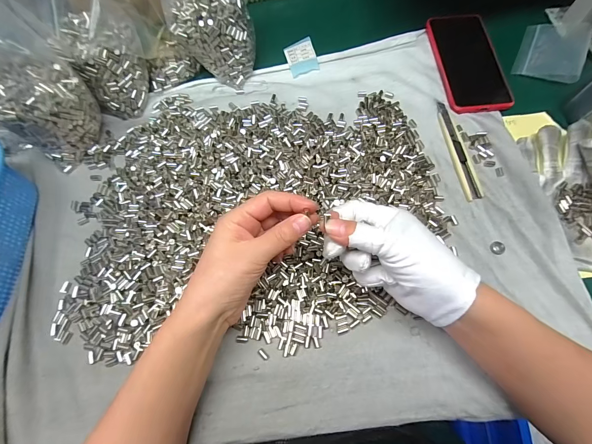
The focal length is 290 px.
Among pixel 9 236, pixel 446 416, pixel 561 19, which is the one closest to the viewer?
pixel 446 416

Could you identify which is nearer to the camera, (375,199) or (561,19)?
(375,199)

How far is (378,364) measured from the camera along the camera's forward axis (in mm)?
274

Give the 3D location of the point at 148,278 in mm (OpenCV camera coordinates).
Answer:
(-149, 57, 296)

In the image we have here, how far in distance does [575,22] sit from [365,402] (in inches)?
21.00

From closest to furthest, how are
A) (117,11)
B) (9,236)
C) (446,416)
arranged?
1. (446,416)
2. (9,236)
3. (117,11)

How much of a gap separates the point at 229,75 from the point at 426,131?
0.865 feet

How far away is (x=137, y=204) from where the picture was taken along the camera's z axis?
0.33 metres

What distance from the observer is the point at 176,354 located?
215 millimetres

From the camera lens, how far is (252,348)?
0.28 metres

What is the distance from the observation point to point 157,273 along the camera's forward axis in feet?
0.98

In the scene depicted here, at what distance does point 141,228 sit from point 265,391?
0.21 meters

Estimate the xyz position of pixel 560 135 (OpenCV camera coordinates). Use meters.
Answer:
(0.304, -0.100, 0.336)

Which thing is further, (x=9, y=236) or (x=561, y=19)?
(x=561, y=19)

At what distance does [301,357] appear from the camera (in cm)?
28.0

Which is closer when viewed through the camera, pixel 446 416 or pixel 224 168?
pixel 446 416

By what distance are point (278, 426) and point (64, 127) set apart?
373 mm

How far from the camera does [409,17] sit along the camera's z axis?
0.50 m

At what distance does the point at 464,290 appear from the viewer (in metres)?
0.21

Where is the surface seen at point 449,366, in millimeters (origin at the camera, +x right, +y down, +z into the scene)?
(141, 133, 270)

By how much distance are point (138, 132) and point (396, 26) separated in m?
0.45

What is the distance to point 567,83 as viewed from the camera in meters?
0.36

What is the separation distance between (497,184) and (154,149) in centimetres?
40.2
